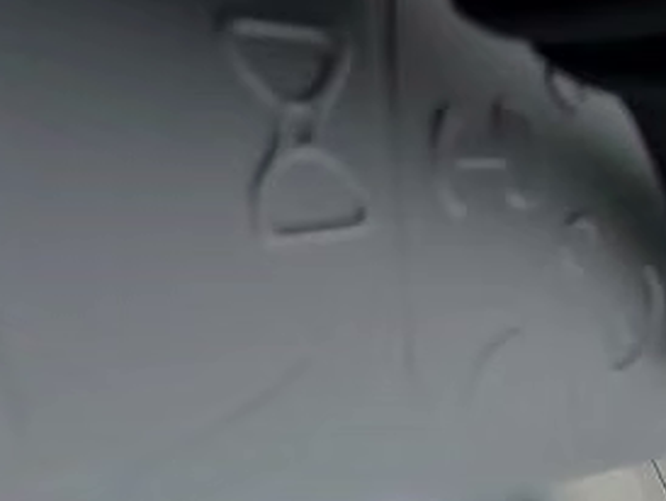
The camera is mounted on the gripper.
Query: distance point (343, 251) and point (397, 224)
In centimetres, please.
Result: 0.6 centimetres.
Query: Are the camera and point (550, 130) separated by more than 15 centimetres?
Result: No.
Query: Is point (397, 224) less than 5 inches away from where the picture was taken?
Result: Yes.
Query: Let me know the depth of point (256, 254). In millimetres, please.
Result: 63 millimetres.
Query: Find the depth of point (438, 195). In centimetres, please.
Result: 7.3 centimetres.
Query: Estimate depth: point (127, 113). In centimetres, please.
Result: 5.7 centimetres.
